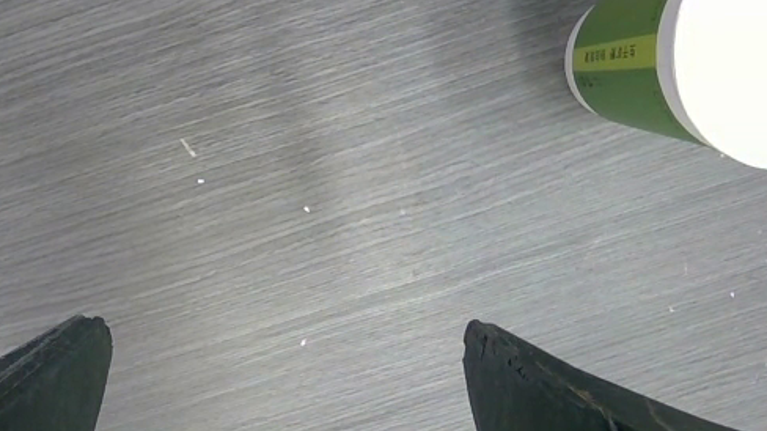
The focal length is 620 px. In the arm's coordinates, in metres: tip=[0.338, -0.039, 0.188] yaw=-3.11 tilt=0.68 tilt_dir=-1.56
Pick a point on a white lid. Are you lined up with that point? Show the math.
White lid: at (734, 55)
Going straight down, the gripper lands at: (282, 220)
Offset right in the picture ~ 0.147 m
Offset up in the picture ~ 0.070 m
Picture right, in the arm's axes = (cos(yaw), sin(yaw)) = (cos(-3.11), sin(-3.11)) = (-1.000, -0.032)
Picture up, in the arm's axes = (-sin(yaw), cos(yaw)) = (0.032, -1.000)
Move = offset right * picture right + offset up * picture up = 0.147 * (-1.000, -0.032) + 0.070 * (0.032, -1.000) = (-0.145, -0.075) m
New position = tip + move = (0.338, -0.039) + (-0.145, -0.075) = (0.193, -0.114) m
Length of the move = sqrt((-0.145)**2 + (-0.075)**2) = 0.163 m
Lined up (within 0.02 m)? 0.163 >= 0.02, so no
